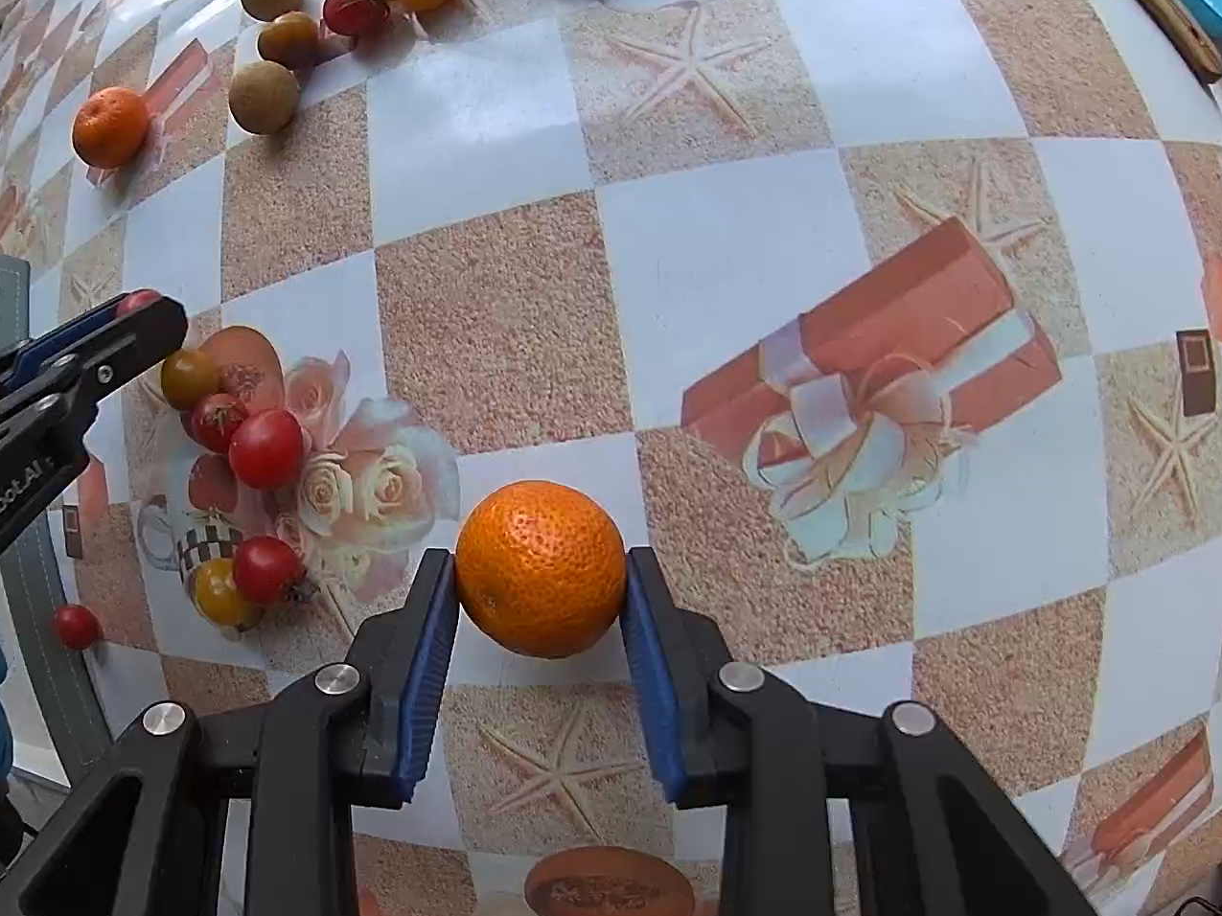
Q1. From this photo, how wide is the mandarin at pixel <537, 554> in inches?
A1. 1.2in

Q2. Where along the depth axis is the mandarin at pixel <537, 554>, counting from the camera in inches?
A2. 4.1in

Q3. Can you tell how far the red cherry tomato at pixel <270, 442> is from the camera in inches?
A3. 6.0in

